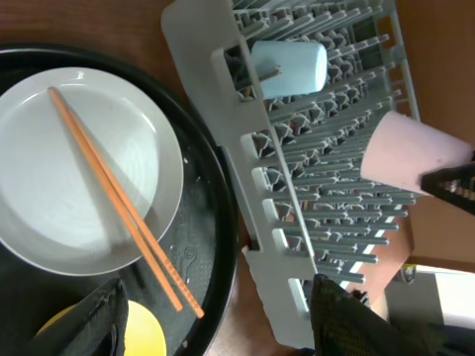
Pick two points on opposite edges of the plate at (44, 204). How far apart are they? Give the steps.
True size ~ 18.6 cm
Edges: (3, 244), (149, 98)
Apparent size = sqrt((149 - 3)**2 + (244 - 98)**2) = 206 px
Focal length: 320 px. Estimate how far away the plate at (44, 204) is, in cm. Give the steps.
Depth = focal length * true size / apparent size = 320 * 18.6 / 206 = 28.9 cm
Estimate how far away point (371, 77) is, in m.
0.662
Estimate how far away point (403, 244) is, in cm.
81.7
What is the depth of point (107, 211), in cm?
31.5
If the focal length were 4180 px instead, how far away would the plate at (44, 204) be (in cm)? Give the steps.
Depth = focal length * true size / apparent size = 4180 * 18.6 / 206 = 377.4 cm
